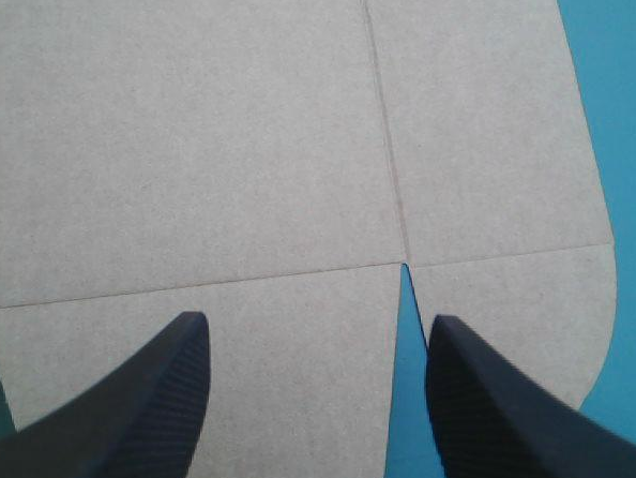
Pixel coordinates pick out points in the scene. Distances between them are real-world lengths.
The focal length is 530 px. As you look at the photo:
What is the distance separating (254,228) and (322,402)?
3.25 inches

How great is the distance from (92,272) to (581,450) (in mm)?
205

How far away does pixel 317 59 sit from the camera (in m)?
0.268

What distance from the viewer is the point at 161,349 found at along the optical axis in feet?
0.323

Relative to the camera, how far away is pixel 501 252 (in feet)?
0.829

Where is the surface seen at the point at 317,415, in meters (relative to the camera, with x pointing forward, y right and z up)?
(0.231, 0.000, -0.075)

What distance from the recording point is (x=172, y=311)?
0.229 metres

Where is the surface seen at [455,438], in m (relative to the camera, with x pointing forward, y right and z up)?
(0.105, 0.026, -0.038)

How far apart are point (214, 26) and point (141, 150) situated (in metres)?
0.077

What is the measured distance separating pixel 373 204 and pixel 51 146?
150 millimetres

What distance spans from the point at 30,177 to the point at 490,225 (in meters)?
0.213

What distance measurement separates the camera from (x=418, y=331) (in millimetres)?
243

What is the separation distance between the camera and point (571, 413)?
0.272 ft

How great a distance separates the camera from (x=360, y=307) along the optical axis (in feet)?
0.795

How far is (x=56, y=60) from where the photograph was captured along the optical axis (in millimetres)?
246

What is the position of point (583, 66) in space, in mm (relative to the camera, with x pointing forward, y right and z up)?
(274, 137, 89)

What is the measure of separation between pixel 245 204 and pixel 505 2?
174 millimetres

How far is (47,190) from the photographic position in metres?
0.235
